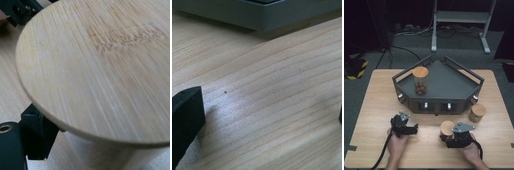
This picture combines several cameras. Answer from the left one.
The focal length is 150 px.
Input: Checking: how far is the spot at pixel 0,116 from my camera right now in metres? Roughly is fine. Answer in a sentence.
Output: The camera's distance to the spot at pixel 0,116 comes out to 0.16 meters.
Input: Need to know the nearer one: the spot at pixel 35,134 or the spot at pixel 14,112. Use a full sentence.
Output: For the spot at pixel 35,134 versus the spot at pixel 14,112, closer to the camera is the spot at pixel 35,134.
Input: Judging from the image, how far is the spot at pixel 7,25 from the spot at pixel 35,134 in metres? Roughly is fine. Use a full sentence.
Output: In the real scene, the spot at pixel 7,25 and the spot at pixel 35,134 are separated by 0.23 meters, point to point.
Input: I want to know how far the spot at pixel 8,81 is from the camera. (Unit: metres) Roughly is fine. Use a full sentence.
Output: The spot at pixel 8,81 appears at a camera distance of 0.18 meters.
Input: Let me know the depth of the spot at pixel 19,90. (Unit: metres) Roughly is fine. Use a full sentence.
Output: The range from the camera to the spot at pixel 19,90 is 0.17 meters.
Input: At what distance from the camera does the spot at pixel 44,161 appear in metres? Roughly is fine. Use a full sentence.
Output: The spot at pixel 44,161 is at a depth of 0.13 meters.
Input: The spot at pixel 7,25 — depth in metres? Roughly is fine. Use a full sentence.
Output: From where the picture was taken, the spot at pixel 7,25 is about 0.25 meters away.
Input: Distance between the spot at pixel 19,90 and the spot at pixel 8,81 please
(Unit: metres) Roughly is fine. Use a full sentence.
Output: The straight-line distance between the spot at pixel 19,90 and the spot at pixel 8,81 is 0.02 meters.
